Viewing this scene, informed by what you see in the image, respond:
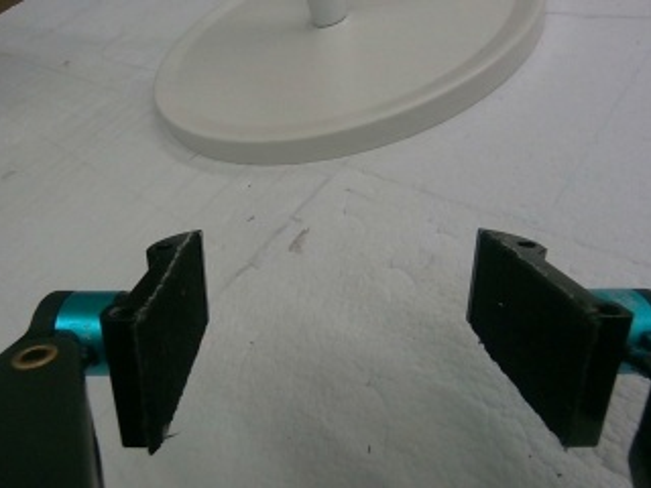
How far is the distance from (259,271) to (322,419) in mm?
56

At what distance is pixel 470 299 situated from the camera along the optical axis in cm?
11.6

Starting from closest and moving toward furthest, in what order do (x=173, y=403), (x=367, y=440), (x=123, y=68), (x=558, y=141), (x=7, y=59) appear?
1. (x=173, y=403)
2. (x=367, y=440)
3. (x=558, y=141)
4. (x=123, y=68)
5. (x=7, y=59)

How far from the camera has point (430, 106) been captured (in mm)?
173

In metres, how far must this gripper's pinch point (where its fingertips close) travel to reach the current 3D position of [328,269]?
0.032

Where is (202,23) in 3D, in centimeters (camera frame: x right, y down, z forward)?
(-8.2, -14.7, 28.7)

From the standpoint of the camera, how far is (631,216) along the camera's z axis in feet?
0.434

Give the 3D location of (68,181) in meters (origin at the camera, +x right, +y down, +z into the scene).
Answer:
(-0.134, -0.032, 0.220)

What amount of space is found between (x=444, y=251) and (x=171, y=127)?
0.146 meters

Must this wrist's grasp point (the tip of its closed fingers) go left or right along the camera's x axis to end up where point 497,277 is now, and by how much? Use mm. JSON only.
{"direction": "right", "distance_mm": 31}

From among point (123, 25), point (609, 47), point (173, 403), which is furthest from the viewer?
point (123, 25)

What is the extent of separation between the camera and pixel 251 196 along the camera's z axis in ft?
0.583

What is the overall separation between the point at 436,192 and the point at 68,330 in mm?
122

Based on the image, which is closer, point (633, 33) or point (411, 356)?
point (411, 356)

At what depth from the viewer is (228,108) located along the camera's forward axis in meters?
0.205

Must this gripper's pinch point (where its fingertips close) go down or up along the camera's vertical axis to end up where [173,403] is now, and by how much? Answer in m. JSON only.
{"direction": "down", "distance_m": 0.023}

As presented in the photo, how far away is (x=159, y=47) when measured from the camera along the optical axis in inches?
12.22

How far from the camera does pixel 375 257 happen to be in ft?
0.472

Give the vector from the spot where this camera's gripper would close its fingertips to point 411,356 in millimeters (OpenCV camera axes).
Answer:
(22, 24, 7)

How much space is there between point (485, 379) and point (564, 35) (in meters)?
0.164

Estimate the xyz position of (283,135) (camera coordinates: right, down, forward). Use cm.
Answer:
(-1.7, -4.4, 18.0)

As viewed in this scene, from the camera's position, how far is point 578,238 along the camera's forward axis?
13.1 centimetres

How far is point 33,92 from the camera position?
12.54 inches

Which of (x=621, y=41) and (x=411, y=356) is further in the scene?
(x=621, y=41)

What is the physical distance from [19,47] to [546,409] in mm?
519

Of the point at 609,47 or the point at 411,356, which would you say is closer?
the point at 411,356

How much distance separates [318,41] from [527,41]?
97 millimetres
